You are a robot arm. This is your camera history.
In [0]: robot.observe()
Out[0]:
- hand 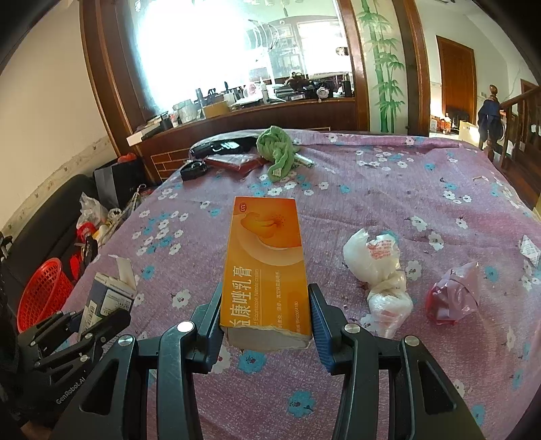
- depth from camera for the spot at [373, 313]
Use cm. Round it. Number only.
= 13
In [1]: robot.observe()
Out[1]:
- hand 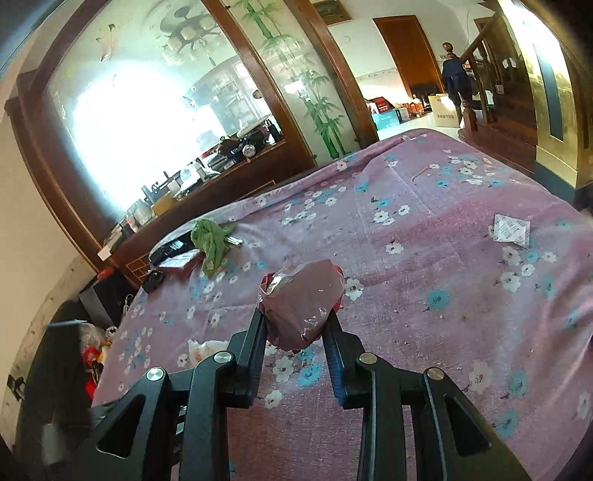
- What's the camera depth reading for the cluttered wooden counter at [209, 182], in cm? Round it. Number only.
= 74
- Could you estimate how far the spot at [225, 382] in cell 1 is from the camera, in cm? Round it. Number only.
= 7
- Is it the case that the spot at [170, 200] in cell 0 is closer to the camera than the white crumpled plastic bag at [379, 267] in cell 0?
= no
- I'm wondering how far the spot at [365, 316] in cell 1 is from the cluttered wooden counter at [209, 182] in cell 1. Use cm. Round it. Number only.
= 72
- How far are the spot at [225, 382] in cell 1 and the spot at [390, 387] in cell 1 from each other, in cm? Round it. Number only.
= 6
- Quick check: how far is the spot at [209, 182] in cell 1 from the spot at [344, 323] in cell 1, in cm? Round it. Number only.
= 72
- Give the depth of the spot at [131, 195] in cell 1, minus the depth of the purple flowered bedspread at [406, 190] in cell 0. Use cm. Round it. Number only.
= 69
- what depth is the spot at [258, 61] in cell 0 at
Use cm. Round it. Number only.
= 66
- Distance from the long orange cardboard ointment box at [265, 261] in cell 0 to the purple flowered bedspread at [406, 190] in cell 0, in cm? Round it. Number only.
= 29
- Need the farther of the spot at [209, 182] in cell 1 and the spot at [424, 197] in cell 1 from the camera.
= spot at [209, 182] in cell 1
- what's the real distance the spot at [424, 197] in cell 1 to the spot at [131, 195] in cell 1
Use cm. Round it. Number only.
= 128
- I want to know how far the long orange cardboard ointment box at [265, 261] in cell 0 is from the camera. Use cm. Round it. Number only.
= 12
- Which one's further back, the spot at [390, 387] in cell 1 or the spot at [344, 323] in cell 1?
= spot at [344, 323] in cell 1
